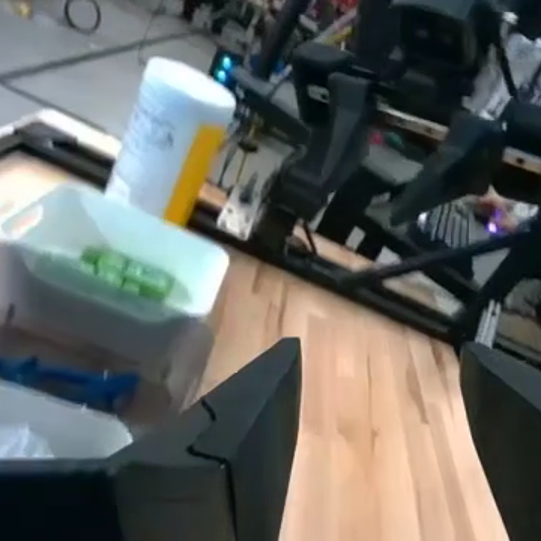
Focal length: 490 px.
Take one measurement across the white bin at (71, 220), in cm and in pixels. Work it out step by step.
Real size: about 19.9 cm
Edges: (27, 206), (222, 285)
Apparent size = sqrt((222 - 27)^2 + (285 - 206)^2) = 210 px
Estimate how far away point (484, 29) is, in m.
0.273
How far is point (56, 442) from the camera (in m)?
0.315
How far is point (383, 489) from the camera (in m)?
0.496
